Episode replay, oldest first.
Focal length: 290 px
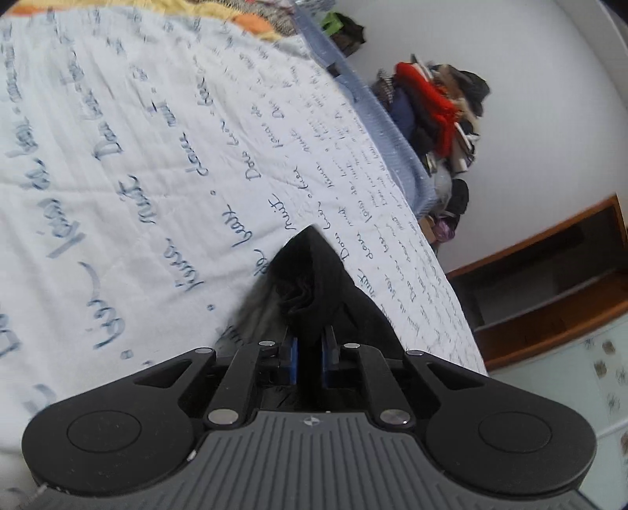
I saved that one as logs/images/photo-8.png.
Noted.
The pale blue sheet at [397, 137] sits 3.5 ft from the camera.
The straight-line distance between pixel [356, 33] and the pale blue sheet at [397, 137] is 6.4 ft.
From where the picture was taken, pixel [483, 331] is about 8.9 ft away.
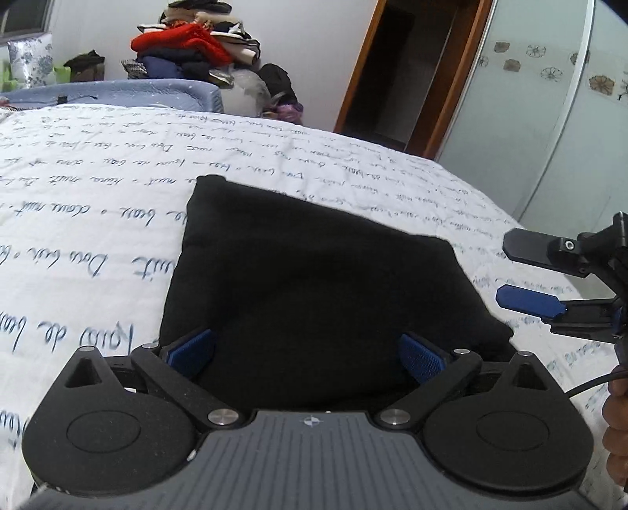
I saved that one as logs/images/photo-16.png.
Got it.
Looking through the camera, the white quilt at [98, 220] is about 0.7 ft away.
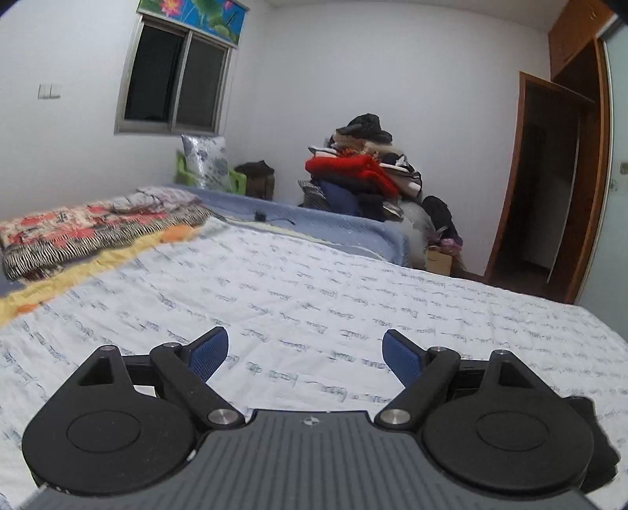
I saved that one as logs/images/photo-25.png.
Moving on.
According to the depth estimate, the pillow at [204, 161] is 7.2 ft from the camera.
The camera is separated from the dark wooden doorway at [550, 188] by 9.3 ft.
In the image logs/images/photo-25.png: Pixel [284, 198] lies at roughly 10.2 ft from the camera.
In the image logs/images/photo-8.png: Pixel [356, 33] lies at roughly 6.9 ft from the camera.
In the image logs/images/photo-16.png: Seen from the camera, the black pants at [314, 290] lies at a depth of 0.6 ft.
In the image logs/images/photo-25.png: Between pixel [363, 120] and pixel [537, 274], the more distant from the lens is pixel [537, 274].
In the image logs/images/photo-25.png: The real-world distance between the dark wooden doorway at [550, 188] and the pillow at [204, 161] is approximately 13.5 ft.
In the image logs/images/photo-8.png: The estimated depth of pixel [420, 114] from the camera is 5.3 ft.
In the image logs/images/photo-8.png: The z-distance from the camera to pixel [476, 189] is 7.3 ft.
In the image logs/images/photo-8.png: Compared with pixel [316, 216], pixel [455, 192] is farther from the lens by 5.9 ft.
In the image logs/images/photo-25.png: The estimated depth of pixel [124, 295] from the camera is 1.5 ft.
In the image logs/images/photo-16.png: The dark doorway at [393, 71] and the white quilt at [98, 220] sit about 13.4 ft from each other.
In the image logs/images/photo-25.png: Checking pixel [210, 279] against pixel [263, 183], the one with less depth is pixel [210, 279].
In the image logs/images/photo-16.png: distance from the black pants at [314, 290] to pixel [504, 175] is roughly 3.6 ft
